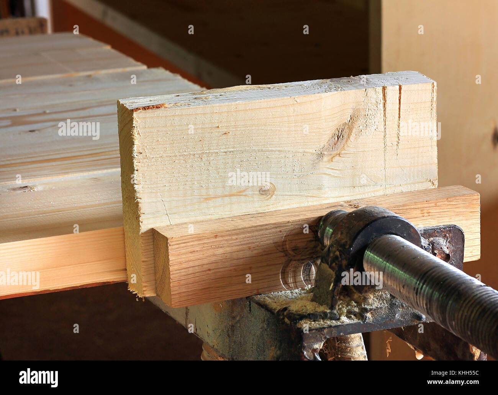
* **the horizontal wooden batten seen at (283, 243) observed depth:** 59.5 centimeters.
